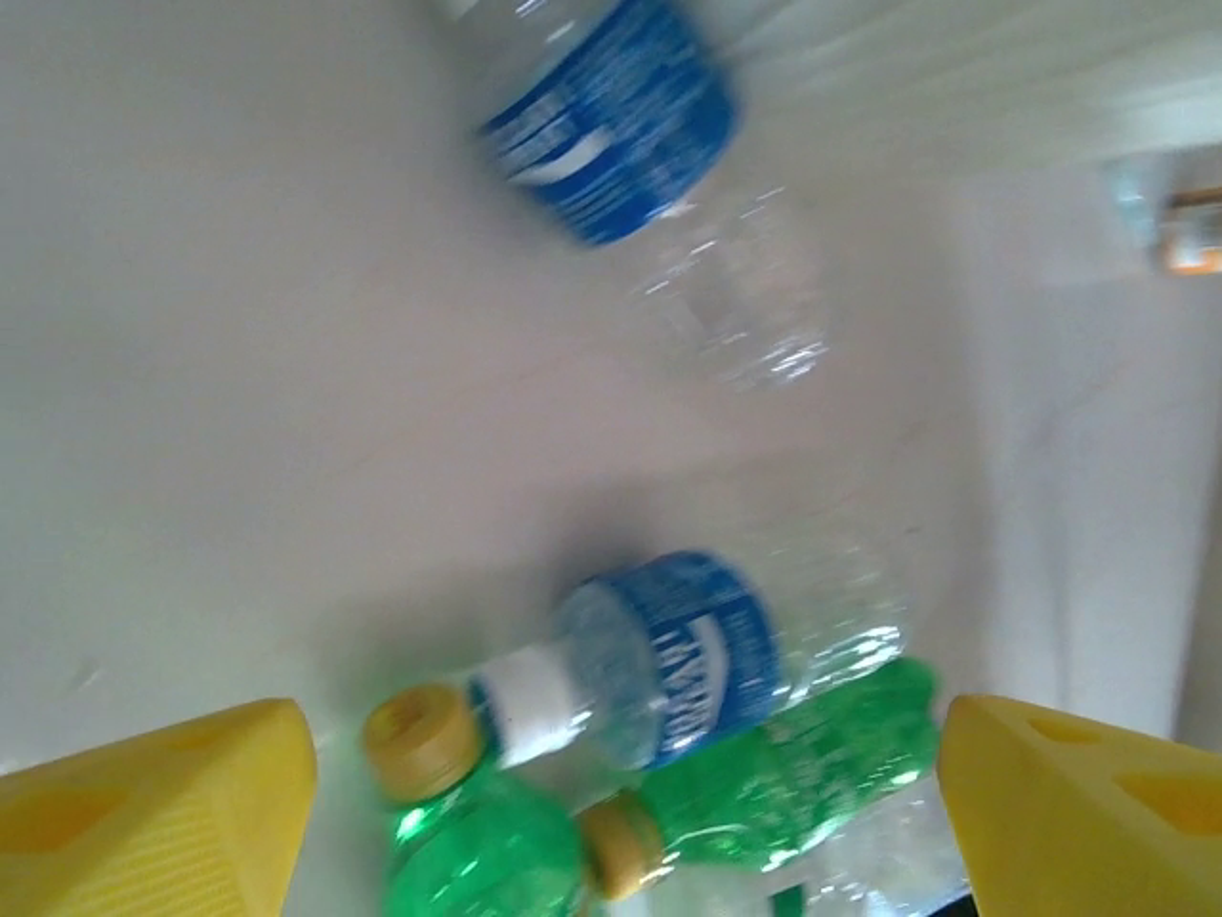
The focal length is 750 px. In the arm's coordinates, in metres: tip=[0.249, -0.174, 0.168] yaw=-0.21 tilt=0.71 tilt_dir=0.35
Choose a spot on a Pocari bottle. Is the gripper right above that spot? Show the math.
Pocari bottle: at (604, 113)
Where the gripper would land: (315, 544)
Error right in the image ≈ 0.060 m
Error up in the image ≈ 0.112 m
Image right, in the arm's axes = (cos(yaw), sin(yaw)) = (cos(-0.21), sin(-0.21)) = (0.978, -0.208)
Image up, in the arm's axes = (-sin(yaw), cos(yaw)) = (0.208, 0.978)
Move = error right · image right + error up · image up = 0.060 · (0.978, -0.208) + 0.112 · (0.208, 0.978) = (0.082, 0.097) m
Goal = tip + move = (0.249, -0.174) + (0.082, 0.097) = (0.331, -0.077) m
Distance to move = √(0.082² + 0.097²) = 0.127 m
Lined up (within 0.02 m)? 0.127 ≥ 0.02, so no
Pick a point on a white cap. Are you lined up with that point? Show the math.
White cap: at (527, 686)
Where the gripper would land: (315, 544)
Error right in the image ≈ 0.044 m
Error up in the image ≈ -0.039 m
Image right, in the arm's axes = (cos(yaw), sin(yaw)) = (cos(-0.21), sin(-0.21)) = (0.978, -0.208)
Image up, in the arm's axes = (-sin(yaw), cos(yaw)) = (0.208, 0.978)
Move = error right · image right + error up · image up = 0.044 · (0.978, -0.208) + (-0.039) · (0.208, 0.978) = (0.035, -0.047) m
Goal = tip + move = (0.249, -0.174) + (0.035, -0.047) = (0.284, -0.221) m
Distance to move = √(0.035² + (-0.047)²) = 0.059 m
Lined up (within 0.02 m)? 0.059 ≥ 0.02, so no
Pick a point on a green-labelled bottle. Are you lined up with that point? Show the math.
Green-labelled bottle: at (749, 803)
Where the gripper would land: (315, 544)
Error right in the image ≈ 0.123 m
Error up in the image ≈ -0.098 m
Image right, in the arm's axes = (cos(yaw), sin(yaw)) = (cos(-0.21), sin(-0.21)) = (0.978, -0.208)
Image up, in the arm's axes = (-sin(yaw), cos(yaw)) = (0.208, 0.978)
Move = error right · image right + error up · image up = 0.123 · (0.978, -0.208) + (-0.098) · (0.208, 0.978) = (0.100, -0.121) m
Goal = tip + move = (0.249, -0.174) + (0.100, -0.121) = (0.349, -0.295) m
Distance to move = √(0.100² + (-0.121)²) = 0.157 m
Lined up (within 0.02 m)? 0.157 ≥ 0.02, so no
